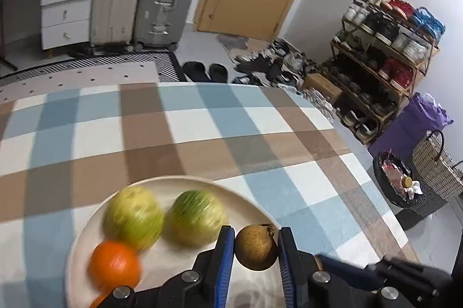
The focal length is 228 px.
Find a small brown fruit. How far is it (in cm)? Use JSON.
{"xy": [255, 246], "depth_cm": 12.2}
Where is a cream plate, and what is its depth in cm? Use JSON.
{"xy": [76, 257], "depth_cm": 13.8}
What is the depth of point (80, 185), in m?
0.201
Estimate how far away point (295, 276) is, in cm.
7.8
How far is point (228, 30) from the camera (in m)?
2.153
